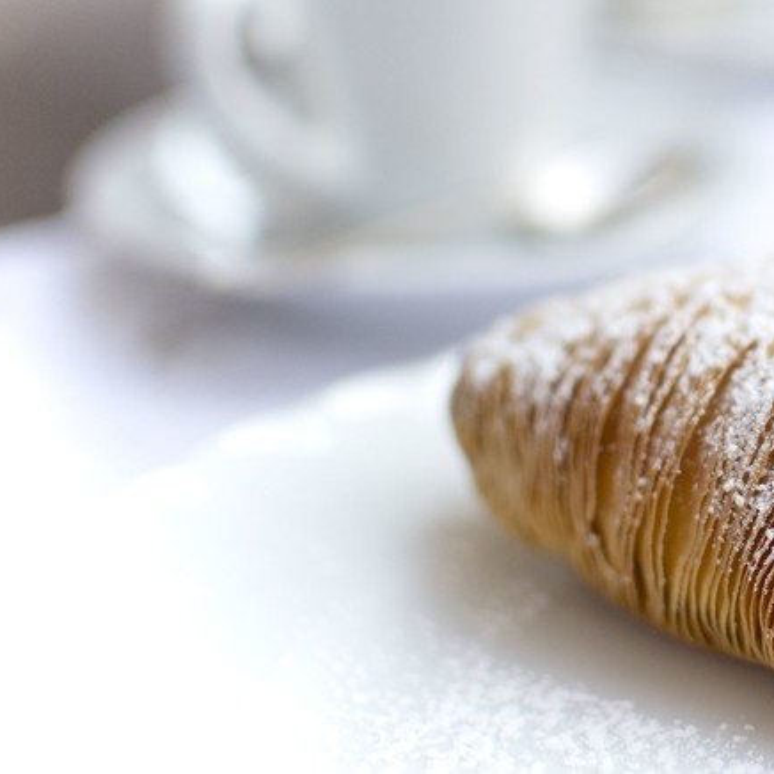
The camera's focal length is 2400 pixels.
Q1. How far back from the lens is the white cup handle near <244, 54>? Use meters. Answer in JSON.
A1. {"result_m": 0.488}

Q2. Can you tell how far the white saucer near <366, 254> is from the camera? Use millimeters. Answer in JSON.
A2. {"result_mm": 454}

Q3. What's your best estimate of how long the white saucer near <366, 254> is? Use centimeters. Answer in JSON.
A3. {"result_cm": 11.2}

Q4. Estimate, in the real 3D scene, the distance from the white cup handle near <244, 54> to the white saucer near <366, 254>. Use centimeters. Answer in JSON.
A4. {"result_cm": 6.1}

